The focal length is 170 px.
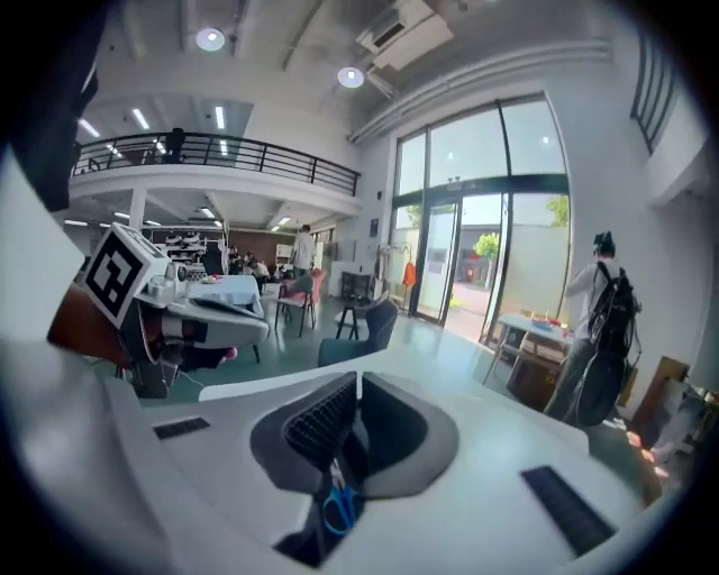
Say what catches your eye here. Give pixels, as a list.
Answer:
- blue handles [340, 507]

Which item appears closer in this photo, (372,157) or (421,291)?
(421,291)

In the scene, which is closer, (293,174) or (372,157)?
(293,174)

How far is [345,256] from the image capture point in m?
4.735

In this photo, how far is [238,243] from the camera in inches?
212.15

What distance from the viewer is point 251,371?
1373mm

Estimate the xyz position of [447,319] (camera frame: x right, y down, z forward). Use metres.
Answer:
(1.633, 0.566, 2.991)

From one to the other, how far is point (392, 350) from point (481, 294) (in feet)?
8.808

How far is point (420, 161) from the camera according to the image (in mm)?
3254

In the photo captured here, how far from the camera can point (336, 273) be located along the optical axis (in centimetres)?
464.2

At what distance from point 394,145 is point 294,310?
15.401ft

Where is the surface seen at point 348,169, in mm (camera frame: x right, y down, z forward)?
(-358, -3376, 4139)

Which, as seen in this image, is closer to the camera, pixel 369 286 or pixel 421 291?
pixel 421 291

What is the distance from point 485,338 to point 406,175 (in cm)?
392.8

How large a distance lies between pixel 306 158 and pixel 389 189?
221.7 centimetres

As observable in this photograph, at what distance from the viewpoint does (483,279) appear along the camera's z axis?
2482 mm

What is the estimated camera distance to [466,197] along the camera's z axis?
2559 millimetres

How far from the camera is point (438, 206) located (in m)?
3.017
